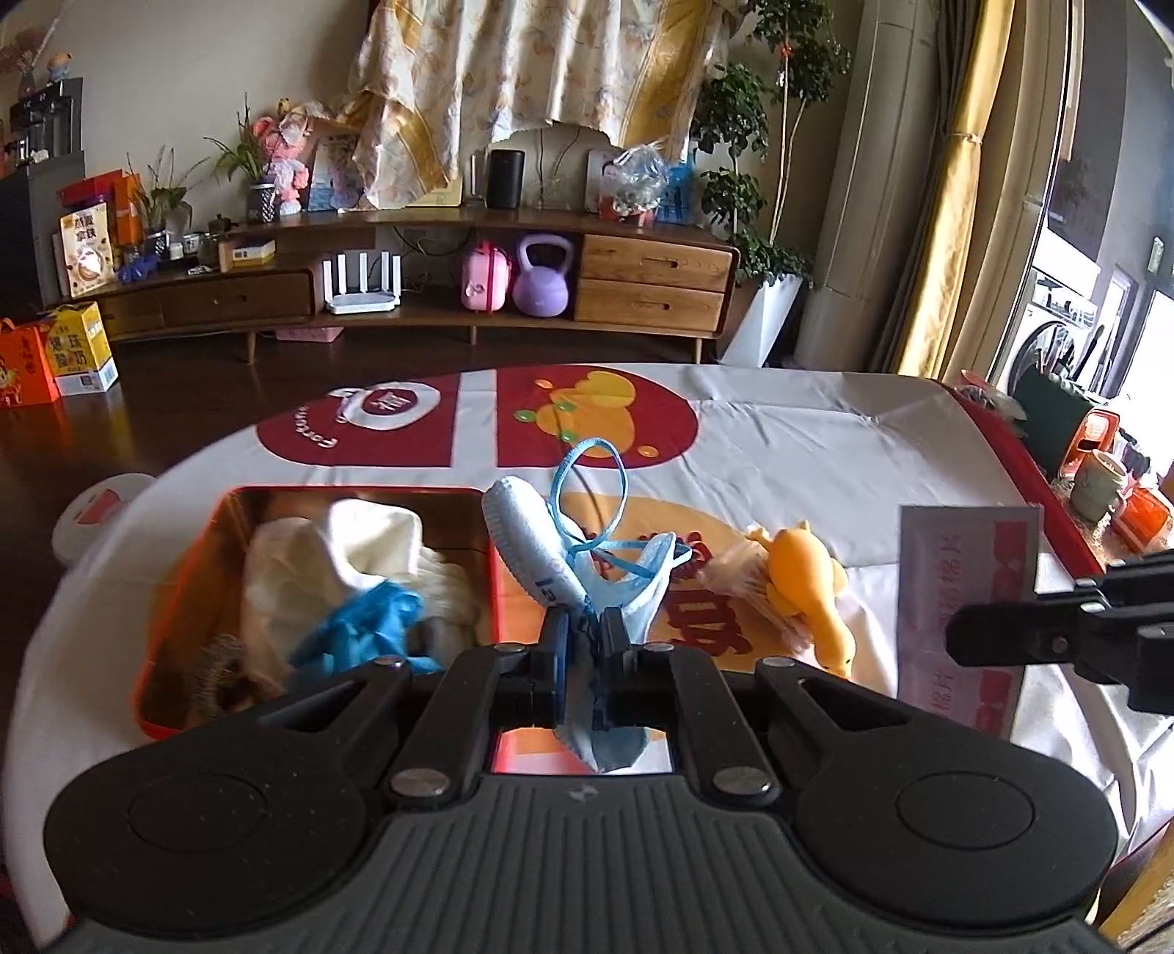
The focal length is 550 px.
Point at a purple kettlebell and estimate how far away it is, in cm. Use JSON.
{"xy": [540, 289], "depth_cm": 163.4}
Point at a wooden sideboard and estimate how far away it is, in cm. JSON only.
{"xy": [658, 279], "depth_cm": 165.9}
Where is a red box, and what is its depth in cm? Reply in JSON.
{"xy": [202, 607], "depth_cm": 26.1}
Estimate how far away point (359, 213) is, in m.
1.53
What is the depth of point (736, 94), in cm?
134.2
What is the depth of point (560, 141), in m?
1.64
